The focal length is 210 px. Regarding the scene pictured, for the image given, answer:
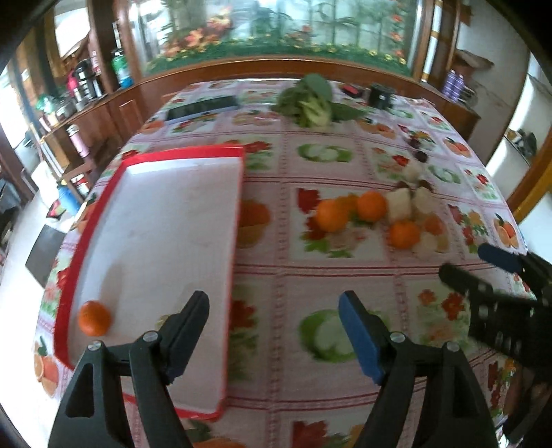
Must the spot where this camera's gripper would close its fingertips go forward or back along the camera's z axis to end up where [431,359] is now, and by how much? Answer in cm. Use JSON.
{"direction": "back", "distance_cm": 7.5}

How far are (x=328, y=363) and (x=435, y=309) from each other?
0.13 m

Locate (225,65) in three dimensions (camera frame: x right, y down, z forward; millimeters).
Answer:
(-265, -953, 867)

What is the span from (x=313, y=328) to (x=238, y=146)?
226 mm

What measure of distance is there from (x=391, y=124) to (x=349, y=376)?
47.1 cm

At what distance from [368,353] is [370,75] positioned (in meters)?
1.41

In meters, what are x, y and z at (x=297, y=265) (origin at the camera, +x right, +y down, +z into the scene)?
(0.023, 0.027, 0.198)

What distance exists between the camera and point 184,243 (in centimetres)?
20.9

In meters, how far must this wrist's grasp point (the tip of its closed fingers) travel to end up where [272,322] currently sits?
0.05

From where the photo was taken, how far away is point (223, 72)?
0.91m

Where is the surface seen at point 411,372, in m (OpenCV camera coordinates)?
(0.049, 0.048, 0.051)

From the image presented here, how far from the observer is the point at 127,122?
1.00 m

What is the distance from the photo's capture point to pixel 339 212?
0.649ft

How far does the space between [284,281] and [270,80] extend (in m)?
0.56

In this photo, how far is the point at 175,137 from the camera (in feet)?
1.09

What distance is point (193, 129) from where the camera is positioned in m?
0.34

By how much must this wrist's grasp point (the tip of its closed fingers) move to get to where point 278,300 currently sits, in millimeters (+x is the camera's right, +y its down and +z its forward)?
(5, 21, 50)

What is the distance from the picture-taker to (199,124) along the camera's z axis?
1.161ft

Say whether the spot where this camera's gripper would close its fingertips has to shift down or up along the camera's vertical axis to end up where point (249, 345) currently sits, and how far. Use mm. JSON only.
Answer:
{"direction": "down", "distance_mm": 55}

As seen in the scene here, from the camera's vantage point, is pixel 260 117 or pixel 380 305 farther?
pixel 260 117

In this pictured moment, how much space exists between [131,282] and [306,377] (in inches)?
7.48

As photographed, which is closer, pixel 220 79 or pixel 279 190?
pixel 279 190

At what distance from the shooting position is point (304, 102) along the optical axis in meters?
0.32

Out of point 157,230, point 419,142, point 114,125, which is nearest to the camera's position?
point 157,230

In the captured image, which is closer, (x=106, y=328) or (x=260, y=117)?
(x=106, y=328)

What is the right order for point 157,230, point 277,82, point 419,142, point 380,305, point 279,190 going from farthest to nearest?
point 277,82
point 419,142
point 279,190
point 157,230
point 380,305

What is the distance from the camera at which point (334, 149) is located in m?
0.29
